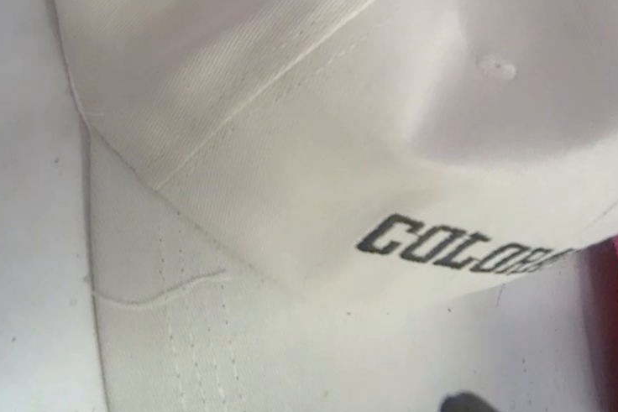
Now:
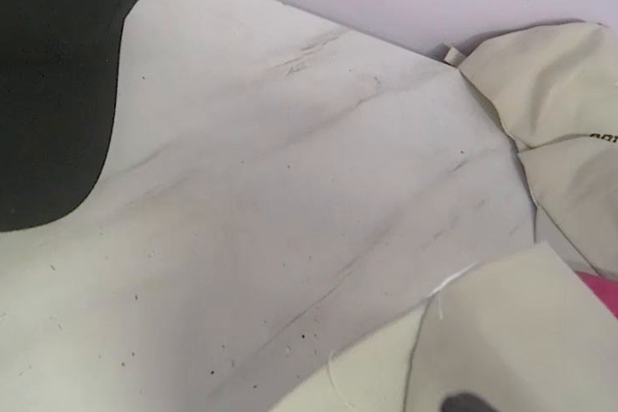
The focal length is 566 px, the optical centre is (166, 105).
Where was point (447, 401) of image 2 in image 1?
on the gripper
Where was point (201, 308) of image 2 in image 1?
hidden
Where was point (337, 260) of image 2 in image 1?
hidden
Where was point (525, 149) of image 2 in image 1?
out of view
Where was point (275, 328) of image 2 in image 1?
hidden
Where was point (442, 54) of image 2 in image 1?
out of view
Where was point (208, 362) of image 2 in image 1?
hidden
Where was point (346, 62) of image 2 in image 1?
out of view
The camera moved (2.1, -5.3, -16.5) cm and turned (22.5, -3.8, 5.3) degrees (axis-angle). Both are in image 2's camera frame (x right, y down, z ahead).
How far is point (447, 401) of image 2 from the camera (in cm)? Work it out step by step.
In image 1: it moves with the camera, so can't triangulate
Depth ≈ 9.7 cm
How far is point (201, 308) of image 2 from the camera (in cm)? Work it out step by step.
In image 1: hidden, so can't triangulate
Depth ≈ 33.0 cm
